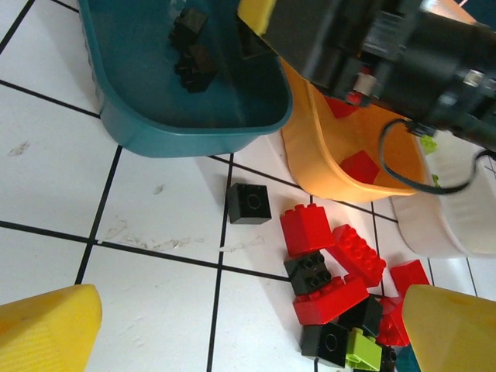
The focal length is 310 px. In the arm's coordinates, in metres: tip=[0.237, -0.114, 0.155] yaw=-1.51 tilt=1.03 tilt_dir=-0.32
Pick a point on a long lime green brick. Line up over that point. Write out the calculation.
Long lime green brick: pixel (364, 352)
Where the gripper would land: (136, 319)
Error right in the picture: about 0.182 m
Error up in the picture: about -0.021 m
Picture right, in the arm's axes = (cos(yaw), sin(yaw)) = (cos(-1.51), sin(-1.51)) = (0.061, -0.998)
Picture up, in the arm's axes = (-sin(yaw), cos(yaw)) = (0.998, 0.061)
Move = error right * picture right + error up * picture up = 0.182 * (0.061, -0.998) + (-0.021) * (0.998, 0.061) = (-0.010, -0.183) m
Goal = tip + move = (0.237, -0.114) + (-0.010, -0.183) = (0.227, -0.297) m
Distance to move = sqrt((-0.010)^2 + (-0.183)^2) = 0.183 m
Already lined up (within 0.02 m)? 0.183 >= 0.02, so no
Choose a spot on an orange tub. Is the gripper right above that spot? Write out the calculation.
Orange tub: pixel (319, 141)
Where the gripper would land: (136, 319)
Error right in the picture: about 0.121 m
Error up in the picture: about 0.148 m
Picture right, in the arm's axes = (cos(yaw), sin(yaw)) = (cos(-1.51), sin(-1.51)) = (0.061, -0.998)
Picture up, in the arm's axes = (-sin(yaw), cos(yaw)) = (0.998, 0.061)
Move = error right * picture right + error up * picture up = 0.121 * (0.061, -0.998) + 0.148 * (0.998, 0.061) = (0.155, -0.112) m
Goal = tip + move = (0.237, -0.114) + (0.155, -0.112) = (0.392, -0.226) m
Distance to move = sqrt(0.155^2 + (-0.112)^2) = 0.191 m
Lined up (within 0.02 m)? 0.191 >= 0.02, so no
